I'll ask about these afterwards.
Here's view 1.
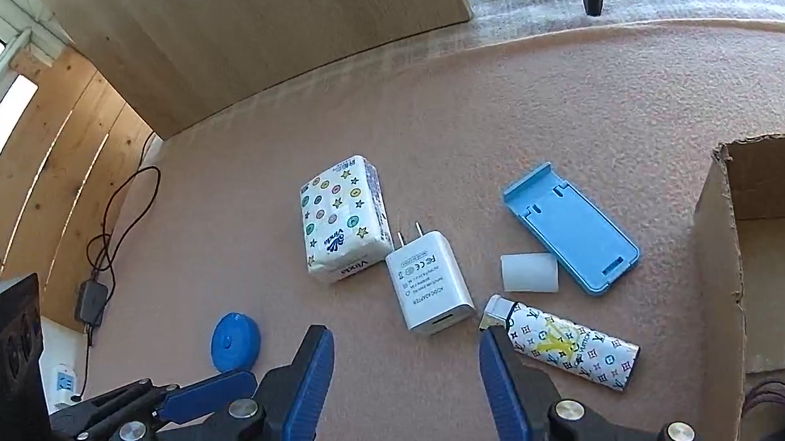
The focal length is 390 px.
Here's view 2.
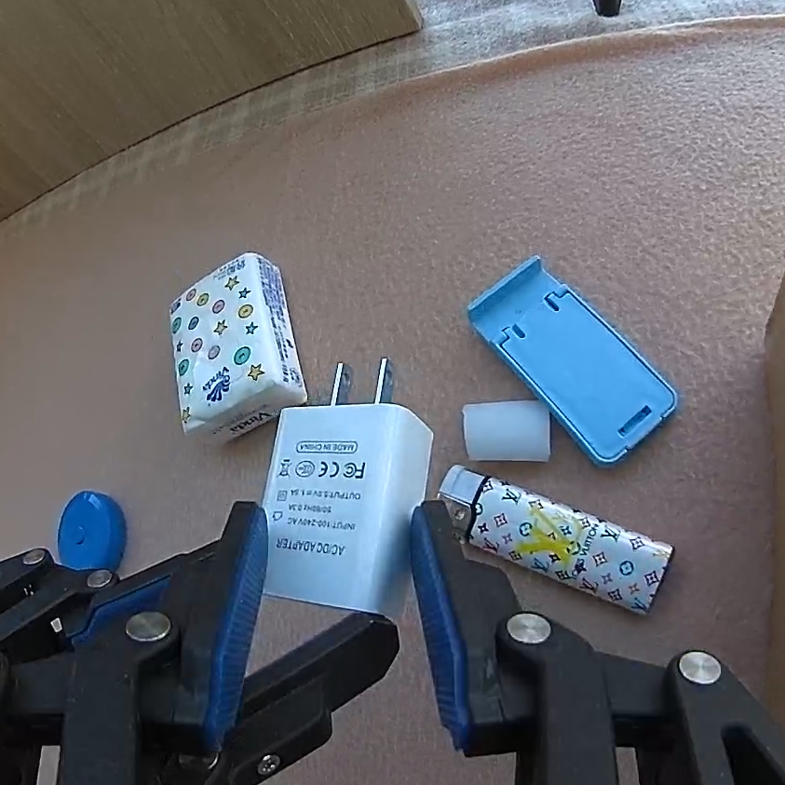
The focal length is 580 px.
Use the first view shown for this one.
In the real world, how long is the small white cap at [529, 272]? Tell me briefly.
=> 30 mm or so.
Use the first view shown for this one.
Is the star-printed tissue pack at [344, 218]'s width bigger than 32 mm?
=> yes
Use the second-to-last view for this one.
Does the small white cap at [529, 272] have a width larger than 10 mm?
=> yes
